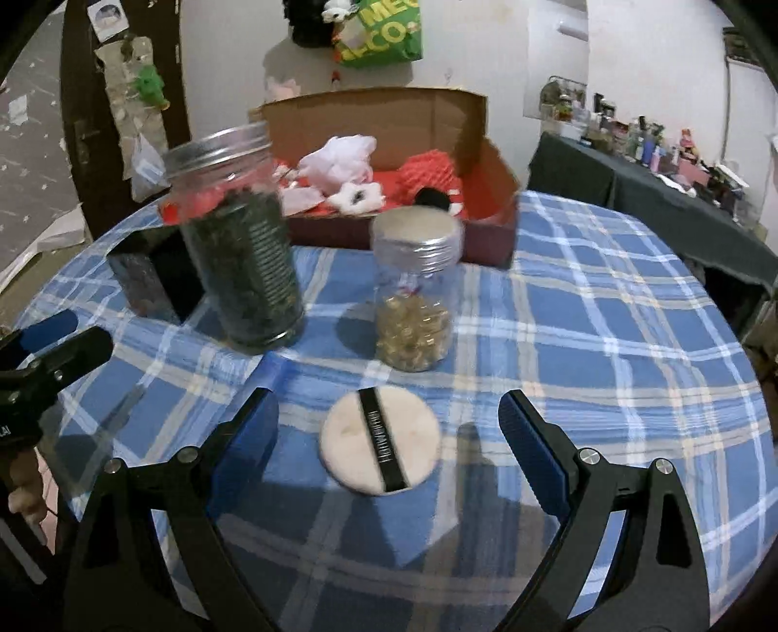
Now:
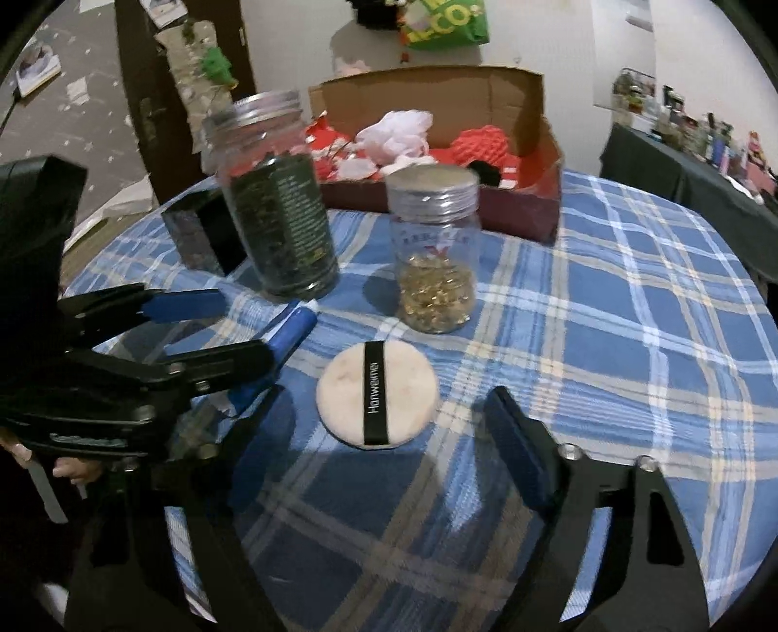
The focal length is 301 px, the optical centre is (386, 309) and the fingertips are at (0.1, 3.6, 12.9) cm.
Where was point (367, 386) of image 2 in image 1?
[373, 436]
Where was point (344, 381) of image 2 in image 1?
[347, 434]
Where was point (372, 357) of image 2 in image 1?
[369, 405]
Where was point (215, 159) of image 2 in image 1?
[171, 197]
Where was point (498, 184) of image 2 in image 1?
[448, 211]
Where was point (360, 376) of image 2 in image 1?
[362, 426]
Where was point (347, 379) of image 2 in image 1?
[350, 431]
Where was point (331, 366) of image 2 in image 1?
[329, 419]
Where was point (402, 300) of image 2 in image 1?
[382, 342]
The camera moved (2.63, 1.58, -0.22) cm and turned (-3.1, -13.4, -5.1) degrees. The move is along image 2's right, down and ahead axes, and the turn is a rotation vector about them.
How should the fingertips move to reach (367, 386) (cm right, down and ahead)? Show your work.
Same point in image 1: (373, 436)
Lens distortion: small
Without the rotation = (373, 436) rotated by (3.1, 13.4, 5.1) degrees = (433, 420)
Shift in x = 433 − 367 = 66 px
Pixels from centre = 433 − 386 = 47 px
Depth = (focal length × move right − pixels from centre × move ahead) ÷ shift = (301 × 2.63 − 47 × (-0.22)) ÷ 66 = (791.63 − (-10.34)) ÷ 66 = 801.97 ÷ 66 = 12.2 cm
Right of the camera = (x − centre x) × depth ÷ focal length = (367 − 386) × 12.2 ÷ 301 = -0.8 cm
Down from the camera = (y − centre y) × depth ÷ focal length = (386 − 309) × 12.2 ÷ 301 = 3.1 cm
Offset = (right, down, depth) − fingertips = (-0.8, 3.1, 12.2) − (0.1, 3.6, 12.9) = (-0.9, -0.5, -0.7) cm
Is that point where the fingertips would close? yes
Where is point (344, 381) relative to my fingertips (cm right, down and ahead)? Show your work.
Same point in image 1: (347, 434)
Lens distortion: small
Without the rotation = (347, 434) rotated by (3.1, 13.4, 5.1) degrees = (408, 414)
Shift in x = 408 − 344 = 64 px
Pixels from centre = 408 − 386 = 22 px
Depth = (focal length × move right − pixels from centre × move ahead) ÷ shift = (301 × 2.63 − 22 × (-0.22)) ÷ 64 = (791.63 − (-4.84)) ÷ 64 = 796.47 ÷ 64 = 12.4 cm
Right of the camera = (x − centre x) × depth ÷ focal length = (344 − 386) × 12.4 ÷ 301 = -1.7 cm
Down from the camera = (y − centre y) × depth ÷ focal length = (381 − 309) × 12.4 ÷ 301 = 3.0 cm
Offset = (right, down, depth) − fingertips = (-1.7, 3.0, 12.4) − (0.1, 3.6, 12.9) = (-1.8, -0.6, -0.5) cm
Is that point where the fingertips would close? yes
